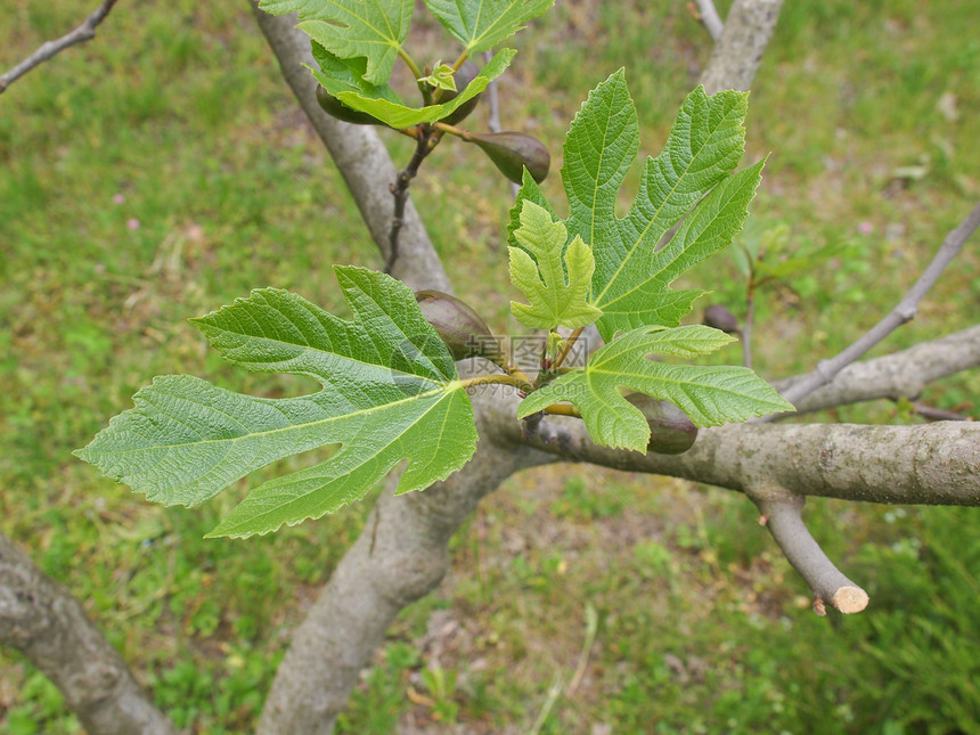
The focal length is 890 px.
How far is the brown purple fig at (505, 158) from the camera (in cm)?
35.4
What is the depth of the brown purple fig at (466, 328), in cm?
32.6
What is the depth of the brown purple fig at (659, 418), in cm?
31.3
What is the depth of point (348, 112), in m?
0.335
